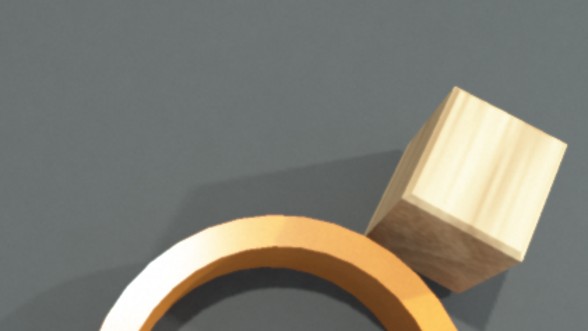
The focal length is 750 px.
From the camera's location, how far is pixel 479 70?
236 mm

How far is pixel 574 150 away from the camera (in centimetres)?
23.2

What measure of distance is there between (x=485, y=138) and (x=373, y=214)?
0.155 ft

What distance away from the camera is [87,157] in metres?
0.208

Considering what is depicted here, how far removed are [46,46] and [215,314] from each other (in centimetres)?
9.2

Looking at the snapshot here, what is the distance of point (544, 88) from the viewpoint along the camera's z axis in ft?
0.780

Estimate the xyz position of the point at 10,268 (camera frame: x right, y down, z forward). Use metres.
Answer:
(-0.074, 0.027, 0.195)

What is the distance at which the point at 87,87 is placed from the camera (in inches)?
8.47

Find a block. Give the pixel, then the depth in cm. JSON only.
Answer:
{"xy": [467, 193], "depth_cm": 17.3}

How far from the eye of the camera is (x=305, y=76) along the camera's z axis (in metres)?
0.227

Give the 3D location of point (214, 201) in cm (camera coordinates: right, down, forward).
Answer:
(-2.2, 1.0, 20.9)

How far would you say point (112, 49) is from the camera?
8.67 inches

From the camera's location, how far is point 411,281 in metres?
0.185
